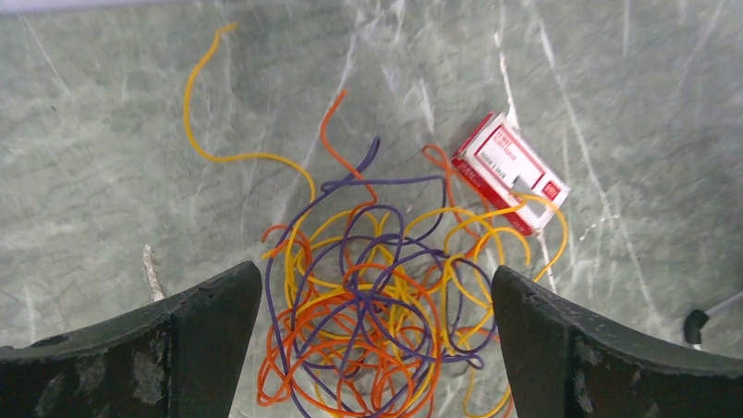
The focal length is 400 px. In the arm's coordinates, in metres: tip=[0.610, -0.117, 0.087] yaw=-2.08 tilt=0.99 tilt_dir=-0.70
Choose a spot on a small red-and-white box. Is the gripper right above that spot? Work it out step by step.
Small red-and-white box: at (510, 172)
Where the gripper would land: (343, 266)
Offset right in the picture: about 0.096 m
Offset up in the picture: about 0.056 m
Picture right, in the arm's axes = (cos(yaw), sin(yaw)) = (cos(-2.08), sin(-2.08)) = (-0.487, -0.873)
Picture up, in the arm's axes = (-sin(yaw), cos(yaw)) = (0.873, -0.487)
Move = offset right * picture right + offset up * picture up = 0.096 * (-0.487, -0.873) + 0.056 * (0.873, -0.487) = (0.002, -0.111) m
Goal = tip + move = (0.610, -0.117) + (0.002, -0.111) = (0.612, -0.228) m
Length of the move = sqrt(0.002^2 + (-0.111)^2) = 0.111 m
Lined up (within 0.02 m)? 0.111 >= 0.02, so no
